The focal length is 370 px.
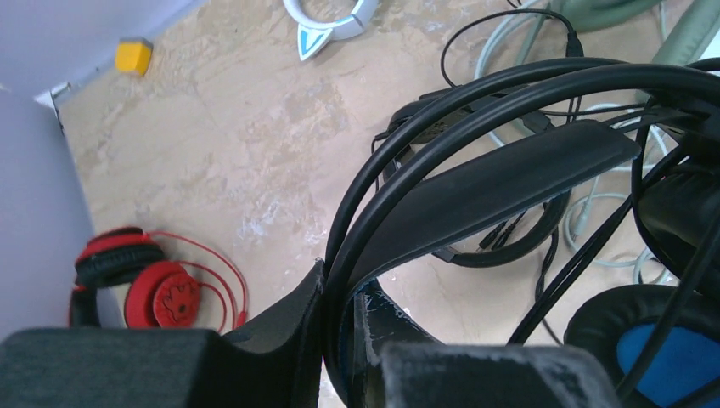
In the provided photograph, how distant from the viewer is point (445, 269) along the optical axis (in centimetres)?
39.2

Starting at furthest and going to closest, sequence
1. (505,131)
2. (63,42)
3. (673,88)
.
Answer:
(63,42) > (505,131) > (673,88)

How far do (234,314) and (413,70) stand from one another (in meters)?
0.364

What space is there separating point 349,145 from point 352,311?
0.346 m

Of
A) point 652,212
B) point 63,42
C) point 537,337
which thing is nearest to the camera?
point 652,212

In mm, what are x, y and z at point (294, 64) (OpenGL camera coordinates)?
(-94, 188, -478)

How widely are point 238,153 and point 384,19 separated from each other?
253mm

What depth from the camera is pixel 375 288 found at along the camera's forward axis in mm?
115

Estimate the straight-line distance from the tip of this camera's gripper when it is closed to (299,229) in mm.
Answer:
299

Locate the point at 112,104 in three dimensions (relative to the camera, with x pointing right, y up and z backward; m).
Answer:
(-0.381, 0.155, -0.543)

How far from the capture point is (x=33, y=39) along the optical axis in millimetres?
506

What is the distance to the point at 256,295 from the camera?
43.8 centimetres

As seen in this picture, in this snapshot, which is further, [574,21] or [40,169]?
[40,169]

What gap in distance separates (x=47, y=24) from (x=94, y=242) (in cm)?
32.9

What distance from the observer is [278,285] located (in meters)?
0.434

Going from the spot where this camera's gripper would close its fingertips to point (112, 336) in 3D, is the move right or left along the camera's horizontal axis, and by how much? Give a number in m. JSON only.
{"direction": "left", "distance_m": 0.017}

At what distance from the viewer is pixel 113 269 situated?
40.4 centimetres

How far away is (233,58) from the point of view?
503mm

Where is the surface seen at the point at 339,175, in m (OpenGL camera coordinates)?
(-0.032, 0.038, -0.439)

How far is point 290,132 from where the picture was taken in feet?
1.518

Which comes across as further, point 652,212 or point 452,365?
point 652,212

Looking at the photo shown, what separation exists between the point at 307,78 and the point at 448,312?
1.089 ft

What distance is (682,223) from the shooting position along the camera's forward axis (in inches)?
5.49

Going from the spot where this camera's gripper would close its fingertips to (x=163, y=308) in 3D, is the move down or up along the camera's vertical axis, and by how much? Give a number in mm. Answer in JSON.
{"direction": "down", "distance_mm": 83}

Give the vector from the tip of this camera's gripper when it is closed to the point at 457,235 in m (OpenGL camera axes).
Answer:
(0.034, 0.017, 0.043)

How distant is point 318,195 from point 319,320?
0.339 metres

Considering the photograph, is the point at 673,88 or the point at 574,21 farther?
the point at 574,21
